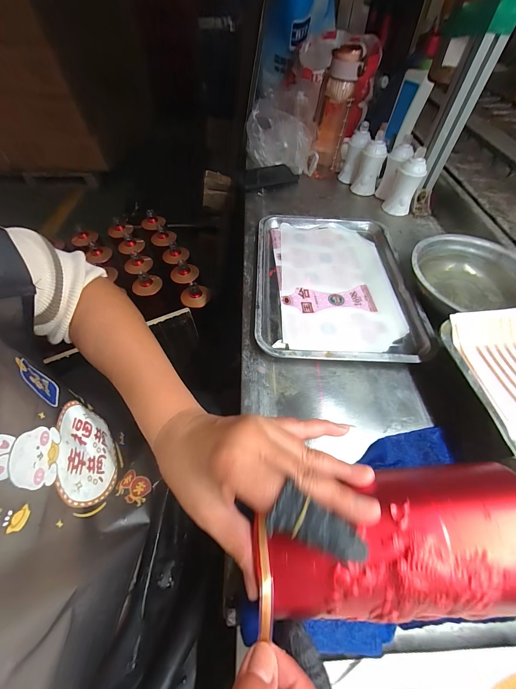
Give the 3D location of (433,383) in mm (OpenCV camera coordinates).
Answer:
(247, 55, 376)

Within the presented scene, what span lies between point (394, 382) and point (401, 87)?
2.549ft

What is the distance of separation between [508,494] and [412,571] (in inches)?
3.17

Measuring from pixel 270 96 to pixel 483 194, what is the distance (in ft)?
1.942

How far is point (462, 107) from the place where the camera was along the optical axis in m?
0.486

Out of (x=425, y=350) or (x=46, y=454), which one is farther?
(x=425, y=350)

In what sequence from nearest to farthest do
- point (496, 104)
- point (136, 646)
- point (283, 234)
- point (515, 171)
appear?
point (136, 646), point (283, 234), point (515, 171), point (496, 104)

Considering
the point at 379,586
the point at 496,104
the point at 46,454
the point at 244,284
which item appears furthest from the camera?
the point at 496,104

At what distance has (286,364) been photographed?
0.368 meters

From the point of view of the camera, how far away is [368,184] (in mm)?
650

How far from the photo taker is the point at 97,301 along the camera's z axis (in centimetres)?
28.0

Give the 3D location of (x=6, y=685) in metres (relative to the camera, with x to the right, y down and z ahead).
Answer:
(-0.110, 0.149, 0.117)

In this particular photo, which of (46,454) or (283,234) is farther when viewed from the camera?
(283,234)

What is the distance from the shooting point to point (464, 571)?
0.482ft

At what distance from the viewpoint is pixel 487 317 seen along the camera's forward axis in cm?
34.0

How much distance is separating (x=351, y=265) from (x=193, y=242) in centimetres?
138.3

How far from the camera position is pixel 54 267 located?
9.99 inches

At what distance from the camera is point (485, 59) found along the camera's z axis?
435 millimetres

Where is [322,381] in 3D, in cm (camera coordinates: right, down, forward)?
(8.6, 4.9, 35.6)

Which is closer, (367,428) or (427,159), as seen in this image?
(367,428)

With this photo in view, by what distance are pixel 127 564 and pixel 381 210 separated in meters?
0.746

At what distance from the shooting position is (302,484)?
0.537 ft

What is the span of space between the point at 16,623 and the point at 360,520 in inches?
7.18
